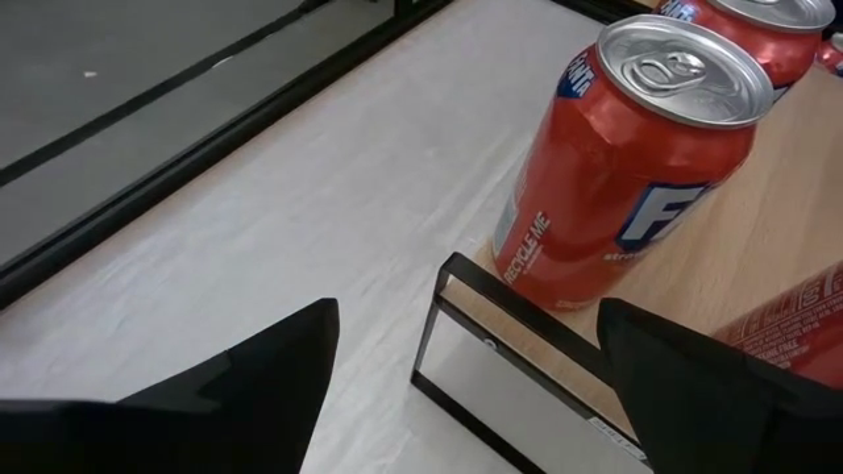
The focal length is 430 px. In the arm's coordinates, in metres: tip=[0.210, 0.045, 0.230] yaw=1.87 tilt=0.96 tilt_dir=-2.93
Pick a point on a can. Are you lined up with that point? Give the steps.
Can: at (663, 99)
Spot straight below the gripper: (396, 457)
Gap right in the image ≈ 0.055 m
Gap up in the image ≈ 0.056 m
Image right, in the arm's axes = (cos(yaw), sin(yaw)) = (cos(1.87), sin(1.87)) = (-0.295, 0.956)
Image up, in the arm's axes = (-sin(yaw), cos(yaw)) = (-0.956, -0.295)
Move = gap right × image right + gap up × image up = 0.055 × (-0.295, 0.956) + 0.056 × (-0.956, -0.295) = (-0.070, 0.036) m
Goal = tip + move = (0.210, 0.045) + (-0.070, 0.036) = (0.140, 0.081) m
Length of the move = √((-0.070)² + 0.036²) = 0.079 m
Lined up (within 0.02 m)? 0.079 ≥ 0.02, so no
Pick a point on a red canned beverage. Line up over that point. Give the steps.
Red canned beverage: at (773, 26)
Spot straight below the gripper: (396, 457)
Gap right in the image ≈ 0.113 m
Gap up in the image ≈ 0.105 m
Image right, in the arm's axes = (cos(yaw), sin(yaw)) = (cos(1.87), sin(1.87)) = (-0.295, 0.956)
Image up, in the arm's axes = (-sin(yaw), cos(yaw)) = (-0.956, -0.295)
Move = gap right × image right + gap up × image up = 0.113 × (-0.295, 0.956) + 0.105 × (-0.956, -0.295) = (-0.134, 0.077) m
Goal = tip + move = (0.210, 0.045) + (-0.134, 0.077) = (0.076, 0.122) m
Length of the move = √((-0.134)² + 0.077²) = 0.155 m
Lined up to begin with (within 0.02 m)? 0.155 ≥ 0.02, so no
